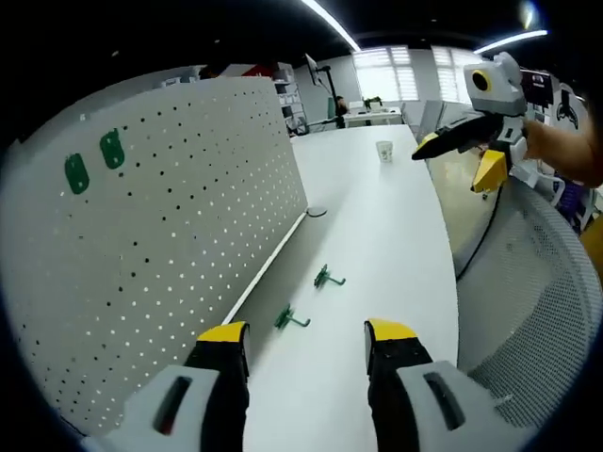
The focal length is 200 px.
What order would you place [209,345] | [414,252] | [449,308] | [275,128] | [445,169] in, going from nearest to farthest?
1. [209,345]
2. [449,308]
3. [414,252]
4. [275,128]
5. [445,169]

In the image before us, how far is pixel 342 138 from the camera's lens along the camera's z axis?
1.280m

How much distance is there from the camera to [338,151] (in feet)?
3.308

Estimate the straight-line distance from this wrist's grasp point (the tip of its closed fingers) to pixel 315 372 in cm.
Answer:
15.3

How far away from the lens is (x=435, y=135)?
0.601ft

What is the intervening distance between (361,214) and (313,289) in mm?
235

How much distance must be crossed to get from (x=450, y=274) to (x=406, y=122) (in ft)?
15.231

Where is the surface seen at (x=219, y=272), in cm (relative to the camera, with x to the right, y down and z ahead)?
(-13.5, 6.6, 28.5)

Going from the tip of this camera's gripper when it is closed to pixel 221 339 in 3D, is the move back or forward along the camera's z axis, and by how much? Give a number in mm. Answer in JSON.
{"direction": "back", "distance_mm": 46}

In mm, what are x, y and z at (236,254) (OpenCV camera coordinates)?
(-116, 41, 321)

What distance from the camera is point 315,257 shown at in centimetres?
38.5

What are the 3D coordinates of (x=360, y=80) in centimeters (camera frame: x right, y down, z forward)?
(148.2, -404.9, 411.3)

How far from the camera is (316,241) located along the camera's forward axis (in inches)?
16.76

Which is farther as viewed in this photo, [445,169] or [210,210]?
[445,169]

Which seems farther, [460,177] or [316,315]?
[460,177]

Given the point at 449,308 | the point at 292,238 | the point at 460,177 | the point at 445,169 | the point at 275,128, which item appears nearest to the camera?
the point at 449,308

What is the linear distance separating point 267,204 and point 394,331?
0.341 metres

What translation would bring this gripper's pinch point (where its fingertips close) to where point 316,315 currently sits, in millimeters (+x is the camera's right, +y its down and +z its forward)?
(18, 77, 154)

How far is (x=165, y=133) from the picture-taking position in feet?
0.600

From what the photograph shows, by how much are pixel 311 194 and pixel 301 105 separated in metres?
4.627

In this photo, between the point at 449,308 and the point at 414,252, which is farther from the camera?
the point at 414,252

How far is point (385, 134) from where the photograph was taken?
3.854 feet

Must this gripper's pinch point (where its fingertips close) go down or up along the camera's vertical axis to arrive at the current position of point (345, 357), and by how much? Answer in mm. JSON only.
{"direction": "down", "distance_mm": 112}

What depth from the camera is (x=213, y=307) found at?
0.897ft

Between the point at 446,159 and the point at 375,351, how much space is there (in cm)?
336.8

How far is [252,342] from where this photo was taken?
261 millimetres

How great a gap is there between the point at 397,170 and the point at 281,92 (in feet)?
14.616
